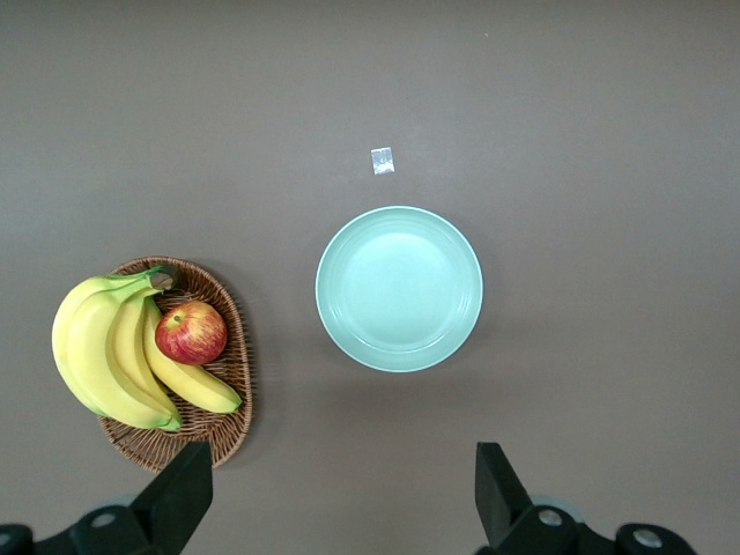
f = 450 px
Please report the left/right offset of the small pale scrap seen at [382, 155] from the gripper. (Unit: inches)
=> right by 0.8
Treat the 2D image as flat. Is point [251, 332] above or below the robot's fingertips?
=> above
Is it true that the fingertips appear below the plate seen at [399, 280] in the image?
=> yes
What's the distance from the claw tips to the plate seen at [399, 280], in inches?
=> 15.4
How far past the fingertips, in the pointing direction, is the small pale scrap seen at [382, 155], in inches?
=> 15.4
